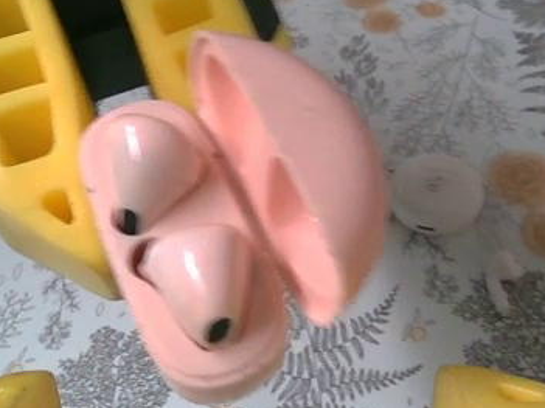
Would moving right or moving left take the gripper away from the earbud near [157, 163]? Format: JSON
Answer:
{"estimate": "right"}
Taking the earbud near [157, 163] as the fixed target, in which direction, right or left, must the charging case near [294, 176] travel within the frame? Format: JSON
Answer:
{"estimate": "left"}
